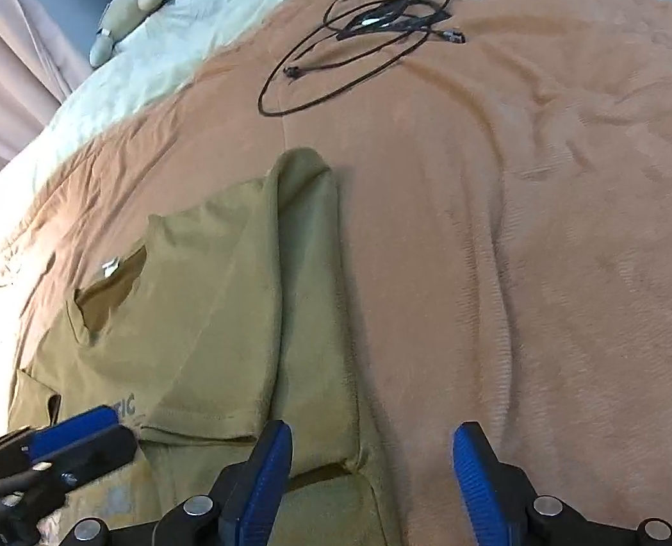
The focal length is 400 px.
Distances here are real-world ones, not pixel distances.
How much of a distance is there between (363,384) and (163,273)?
21.4 cm

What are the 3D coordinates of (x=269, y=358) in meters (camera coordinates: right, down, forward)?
(-0.034, 0.042, 0.199)

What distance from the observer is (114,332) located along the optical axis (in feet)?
1.042

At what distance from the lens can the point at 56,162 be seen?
2.301ft

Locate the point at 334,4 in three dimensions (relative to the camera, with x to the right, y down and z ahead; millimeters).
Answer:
(-11, -356, 449)

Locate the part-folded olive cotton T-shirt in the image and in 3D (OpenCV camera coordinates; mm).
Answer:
[275, 307], at (-32, 18, 217)

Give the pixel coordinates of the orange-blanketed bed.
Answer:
[602, 256]

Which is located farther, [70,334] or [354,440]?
[70,334]

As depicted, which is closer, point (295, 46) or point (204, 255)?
point (204, 255)

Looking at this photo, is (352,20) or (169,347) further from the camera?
(352,20)

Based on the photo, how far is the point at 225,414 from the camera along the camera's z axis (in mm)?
199

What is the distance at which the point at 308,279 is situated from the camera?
221 millimetres

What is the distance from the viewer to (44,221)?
0.667m

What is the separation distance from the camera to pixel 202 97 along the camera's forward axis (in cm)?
49.9

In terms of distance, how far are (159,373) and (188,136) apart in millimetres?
308

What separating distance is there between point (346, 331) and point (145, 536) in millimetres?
141

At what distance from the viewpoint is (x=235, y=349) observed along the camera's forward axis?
215 millimetres

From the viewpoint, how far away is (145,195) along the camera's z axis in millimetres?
431

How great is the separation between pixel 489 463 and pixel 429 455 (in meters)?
0.073
